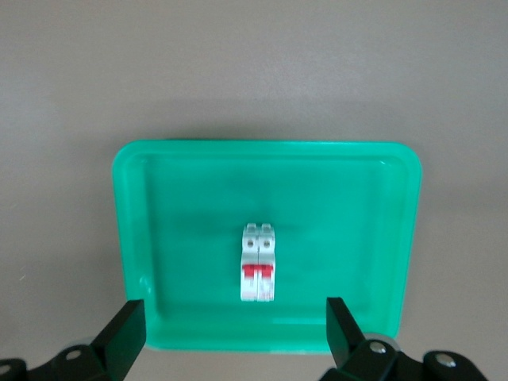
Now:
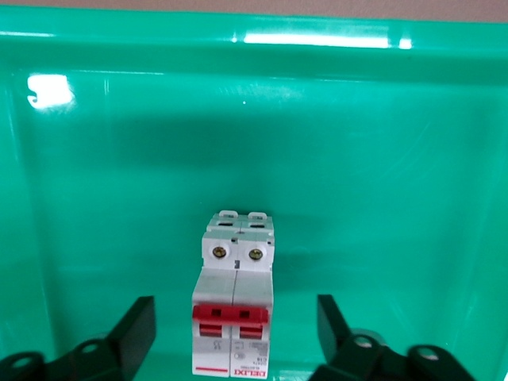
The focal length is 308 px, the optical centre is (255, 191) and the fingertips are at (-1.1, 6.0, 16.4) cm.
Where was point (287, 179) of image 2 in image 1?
[280, 207]
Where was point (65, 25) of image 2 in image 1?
[172, 147]
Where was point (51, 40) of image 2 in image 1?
[166, 151]
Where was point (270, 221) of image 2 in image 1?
[272, 229]
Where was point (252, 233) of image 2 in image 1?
[264, 235]
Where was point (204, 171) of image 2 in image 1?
[239, 203]
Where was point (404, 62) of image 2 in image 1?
[333, 154]
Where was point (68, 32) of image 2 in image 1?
[175, 148]
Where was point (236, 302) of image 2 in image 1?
[259, 264]
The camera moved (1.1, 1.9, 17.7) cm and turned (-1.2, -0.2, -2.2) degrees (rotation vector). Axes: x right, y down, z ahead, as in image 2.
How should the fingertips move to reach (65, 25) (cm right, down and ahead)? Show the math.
In image 1: (172, 147)
Lens distortion: small
Corrected for the turn = (172, 147) rotated by (1.2, 0.2, 2.2) degrees = (175, 137)
Parallax in y = 137 - 25 = 112 px
Pixels from centre = 137 - 191 = -54 px
Depth = (focal length · move down - pixels from centre · move ahead) / parallax = (308 · 1.9 - (-54) · 17.7) / 112 = (585.2 - (-955.8)) / 112 = 1541 / 112 = 13.8 cm
Right of the camera ≈ -8.6 cm
Down from the camera ≈ -7.6 cm
Offset = (right, down, depth) - fingertips = (-8.6, -7.6, 13.8) - (-1.1, 6.0, 16.4) = (-7.5, -13.6, -2.6) cm
Would closing now pinch that exact spot? no
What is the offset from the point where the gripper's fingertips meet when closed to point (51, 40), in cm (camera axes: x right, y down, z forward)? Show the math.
In image 1: (166, 151)
Lens distortion: small
Corrected for the turn = (166, 151) rotated by (1.2, 0.2, 2.2) degrees = (169, 141)
Parallax in x = 169 - 51 = 118 px
Pixels from centre = 169 - 255 = -86 px
Depth = (focal length · move right - pixels from centre · move ahead) / parallax = (308 · 1.1 - (-86) · 17.7) / 118 = (338.8 - (-1522.2)) / 118 = 1861 / 118 = 15.8 cm
Right of the camera = (x - centre x) · depth / focal length = (51 - 255) · 15.8 / 308 = -10.5 cm
Down from the camera = (y - centre y) · depth / focal length = (40 - 191) · 15.8 / 308 = -7.7 cm
Offset = (right, down, depth) - fingertips = (-10.5, -7.7, 15.8) - (-1.1, 6.0, 16.4) = (-9.4, -13.7, -0.6) cm
Would closing now pinch that exact spot? no
